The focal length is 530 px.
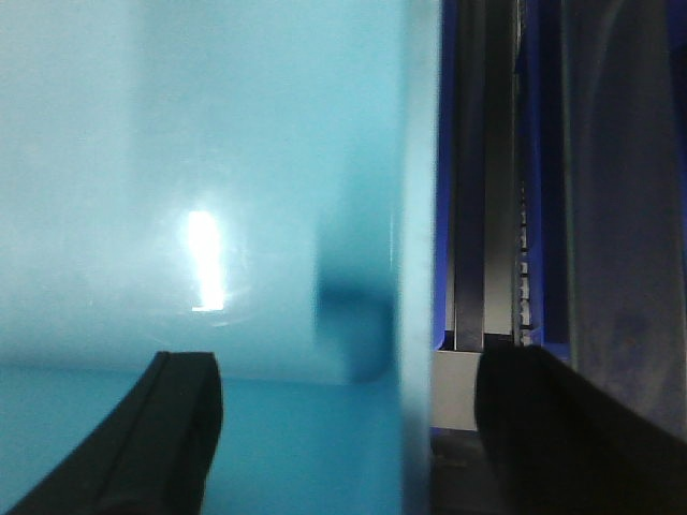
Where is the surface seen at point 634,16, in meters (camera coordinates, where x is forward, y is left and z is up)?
(0.203, -0.110, 0.085)

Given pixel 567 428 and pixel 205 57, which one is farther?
pixel 205 57

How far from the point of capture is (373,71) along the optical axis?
206mm

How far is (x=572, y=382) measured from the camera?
99 mm

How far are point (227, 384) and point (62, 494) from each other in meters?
0.140

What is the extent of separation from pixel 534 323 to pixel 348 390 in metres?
0.083

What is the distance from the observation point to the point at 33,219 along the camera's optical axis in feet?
0.697

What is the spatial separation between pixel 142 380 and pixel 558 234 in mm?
161

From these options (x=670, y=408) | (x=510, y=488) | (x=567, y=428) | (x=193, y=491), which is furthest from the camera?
(x=670, y=408)

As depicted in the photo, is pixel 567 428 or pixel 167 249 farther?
pixel 167 249

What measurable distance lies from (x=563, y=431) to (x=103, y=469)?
0.072 m

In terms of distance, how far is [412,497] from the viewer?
0.107m

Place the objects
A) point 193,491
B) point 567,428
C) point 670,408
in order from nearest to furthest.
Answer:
point 193,491 → point 567,428 → point 670,408

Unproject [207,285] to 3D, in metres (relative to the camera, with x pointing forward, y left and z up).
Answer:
(0.207, 0.053, -0.018)

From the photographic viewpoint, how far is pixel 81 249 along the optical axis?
0.686 feet

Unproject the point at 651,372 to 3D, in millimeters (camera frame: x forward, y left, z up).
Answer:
(183, -105, -45)

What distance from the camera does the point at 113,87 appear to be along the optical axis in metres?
0.203

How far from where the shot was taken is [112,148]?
0.203 meters

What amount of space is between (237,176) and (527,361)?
0.425ft

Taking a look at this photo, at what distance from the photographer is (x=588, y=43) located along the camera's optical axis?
20.4 centimetres

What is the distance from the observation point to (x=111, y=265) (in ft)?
0.683

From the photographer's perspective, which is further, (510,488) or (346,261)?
(346,261)

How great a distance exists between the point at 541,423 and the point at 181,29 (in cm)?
18.3
